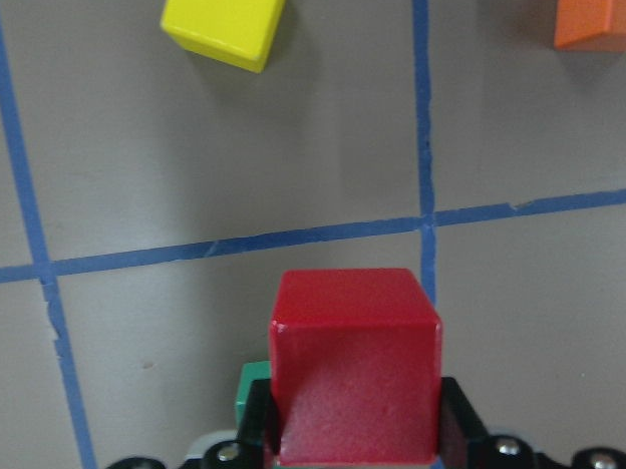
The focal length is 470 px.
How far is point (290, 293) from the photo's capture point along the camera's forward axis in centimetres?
16.0

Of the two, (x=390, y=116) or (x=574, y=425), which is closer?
(x=390, y=116)

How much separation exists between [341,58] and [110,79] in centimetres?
13.7

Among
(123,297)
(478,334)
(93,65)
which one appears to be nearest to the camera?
(93,65)

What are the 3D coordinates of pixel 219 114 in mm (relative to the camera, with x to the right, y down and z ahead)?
(-57, -73, 283)

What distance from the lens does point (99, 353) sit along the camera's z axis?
307mm

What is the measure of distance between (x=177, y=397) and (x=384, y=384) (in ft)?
0.726

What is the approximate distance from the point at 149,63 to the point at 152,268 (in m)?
0.125

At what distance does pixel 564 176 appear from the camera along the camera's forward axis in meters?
0.304

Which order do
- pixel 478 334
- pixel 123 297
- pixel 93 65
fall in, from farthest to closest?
pixel 478 334, pixel 123 297, pixel 93 65

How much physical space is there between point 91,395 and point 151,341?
5.7cm

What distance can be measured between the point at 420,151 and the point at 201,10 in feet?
0.497

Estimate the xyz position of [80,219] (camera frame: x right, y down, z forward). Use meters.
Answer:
(-0.144, -0.009, 0.289)

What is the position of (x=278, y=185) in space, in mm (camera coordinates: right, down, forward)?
(-22, -31, 293)

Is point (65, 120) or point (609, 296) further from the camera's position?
point (609, 296)

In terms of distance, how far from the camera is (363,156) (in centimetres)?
29.3

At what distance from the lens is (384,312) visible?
0.142 m

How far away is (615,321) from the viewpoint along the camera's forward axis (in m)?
0.327

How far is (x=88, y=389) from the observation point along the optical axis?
311 mm

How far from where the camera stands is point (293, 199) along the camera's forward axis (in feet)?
0.969

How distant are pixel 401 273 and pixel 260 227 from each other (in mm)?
136

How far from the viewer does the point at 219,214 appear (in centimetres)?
29.4
